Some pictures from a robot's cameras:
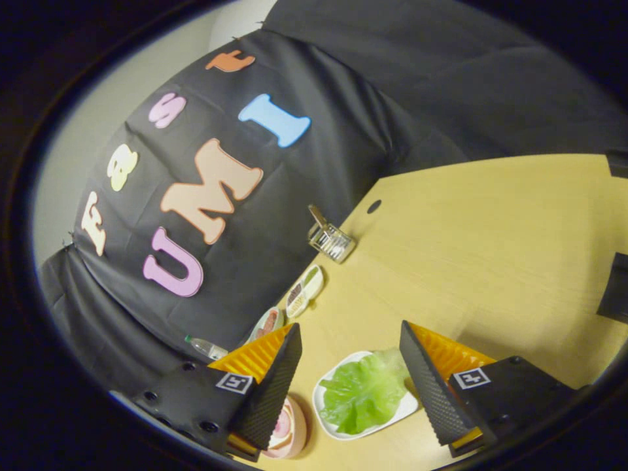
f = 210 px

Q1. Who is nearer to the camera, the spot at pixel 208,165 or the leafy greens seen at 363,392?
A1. leafy greens seen at 363,392

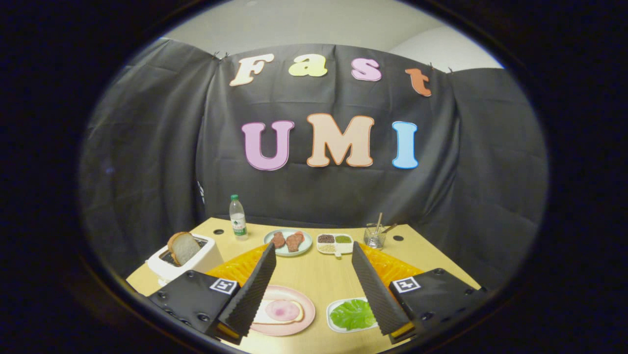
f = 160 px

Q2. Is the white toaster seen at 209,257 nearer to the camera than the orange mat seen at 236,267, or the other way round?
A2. orange mat

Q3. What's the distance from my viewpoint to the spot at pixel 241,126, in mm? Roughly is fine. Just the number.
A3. 846

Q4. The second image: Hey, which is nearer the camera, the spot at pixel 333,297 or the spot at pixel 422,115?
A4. spot at pixel 333,297

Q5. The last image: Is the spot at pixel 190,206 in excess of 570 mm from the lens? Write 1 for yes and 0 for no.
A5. 1

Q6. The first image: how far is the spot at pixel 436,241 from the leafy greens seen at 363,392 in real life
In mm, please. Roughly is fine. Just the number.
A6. 259

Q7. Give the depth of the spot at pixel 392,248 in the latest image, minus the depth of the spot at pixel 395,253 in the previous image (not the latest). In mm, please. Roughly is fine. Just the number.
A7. 220

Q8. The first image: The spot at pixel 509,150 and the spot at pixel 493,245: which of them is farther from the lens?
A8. spot at pixel 509,150

